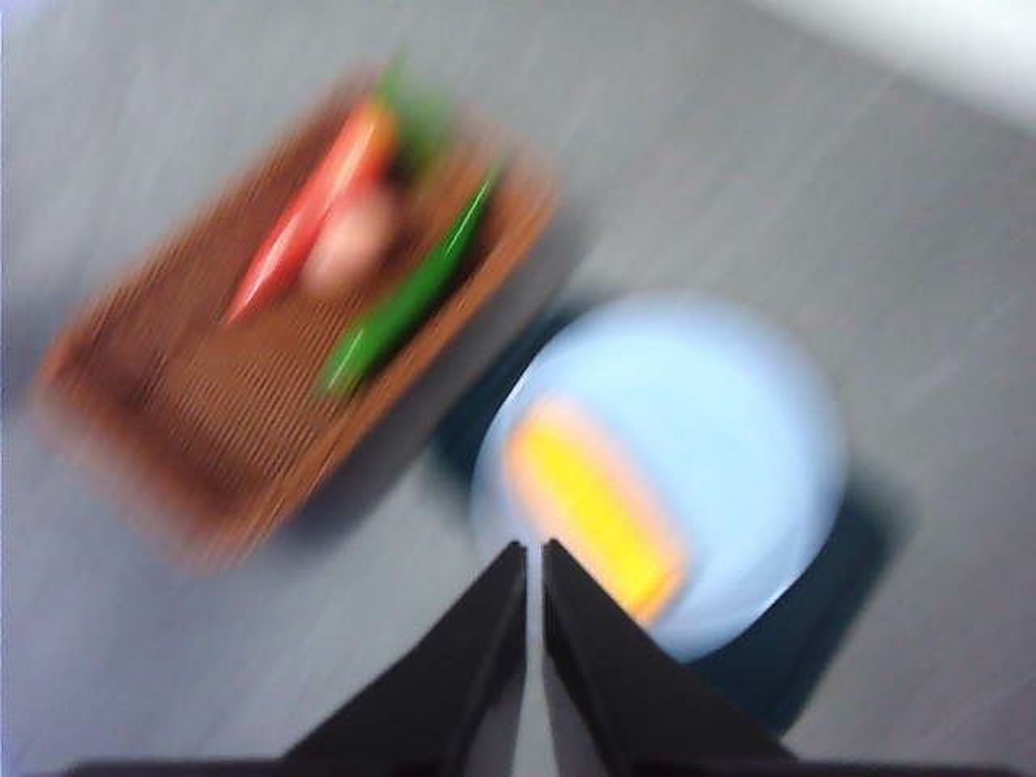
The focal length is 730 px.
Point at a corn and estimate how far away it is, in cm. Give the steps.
Pixel: (598, 507)
Edge pixels: (519, 423), (670, 596)
Apparent size = √((670 - 519)² + (596 - 423)²) = 230 px
Real size ≈ 13.6 cm
Distance from the camera = focal length × real size / apparent size = 730 × 13.6 / 230 = 43.2 cm
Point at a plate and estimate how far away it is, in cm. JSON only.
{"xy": [761, 439], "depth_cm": 47.3}
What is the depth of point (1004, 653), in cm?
41.0
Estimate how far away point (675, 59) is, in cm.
66.2
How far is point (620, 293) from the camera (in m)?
0.547
